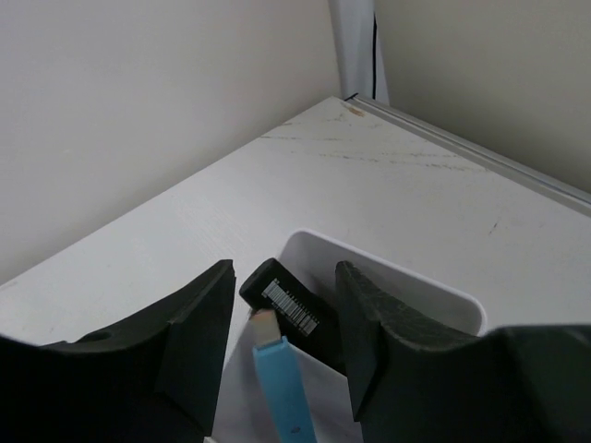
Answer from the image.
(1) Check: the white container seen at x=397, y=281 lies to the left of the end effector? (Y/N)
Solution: N
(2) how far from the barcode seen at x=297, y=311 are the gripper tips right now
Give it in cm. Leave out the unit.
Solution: 3.5
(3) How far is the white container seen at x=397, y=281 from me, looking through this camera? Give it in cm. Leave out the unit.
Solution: 16.2
